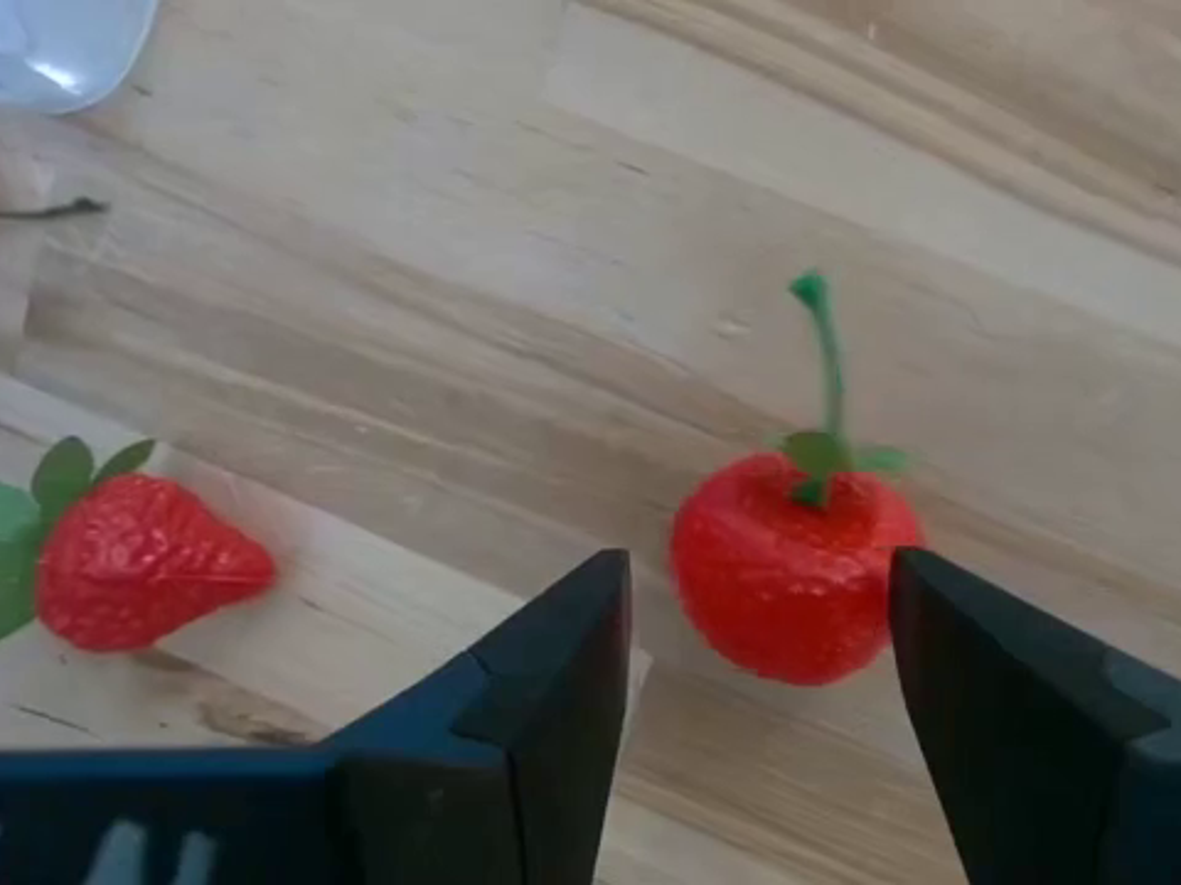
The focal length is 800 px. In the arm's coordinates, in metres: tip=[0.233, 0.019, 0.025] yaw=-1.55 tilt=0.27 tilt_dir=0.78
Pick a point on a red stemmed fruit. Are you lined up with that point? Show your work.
Red stemmed fruit: at (791, 566)
Spot straight below the gripper: (777, 554)
Error right in the picture ≈ 0.002 m
Error up in the picture ≈ -0.002 m
Picture right, in the arm's axes = (cos(yaw), sin(yaw)) = (cos(-1.55), sin(-1.55)) = (0.021, -1.000)
Picture up, in the arm's axes = (-sin(yaw), cos(yaw)) = (1.000, 0.021)
Move = error right · picture right + error up · picture up = 0.002 · (0.021, -1.000) + (-0.002) · (1.000, 0.021) = (-0.002, -0.002) m
New position = tip + move = (0.233, 0.019) + (-0.002, -0.002) = (0.231, 0.017) m
Length of the move = √((-0.002)² + (-0.002)²) = 0.003 m
Lined up (within 0.02 m)? 0.003 < 0.02, so yes
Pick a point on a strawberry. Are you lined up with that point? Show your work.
Strawberry: at (111, 559)
Spot straight below the gripper: (777, 554)
Error right in the picture ≈ -0.118 m
Error up in the picture ≈ -0.008 m
Picture right, in the arm's axes = (cos(yaw), sin(yaw)) = (cos(-1.55), sin(-1.55)) = (0.021, -1.000)
Picture up, in the arm's axes = (-sin(yaw), cos(yaw)) = (1.000, 0.021)
Move = error right · picture right + error up · picture up = -0.118 · (0.021, -1.000) + (-0.008) · (1.000, 0.021) = (-0.010, 0.118) m
New position = tip + move = (0.233, 0.019) + (-0.010, 0.118) = (0.223, 0.137) m
Length of the move = √((-0.010)² + 0.118²) = 0.118 m
Lined up (within 0.02 m)? 0.118 ≥ 0.02, so no
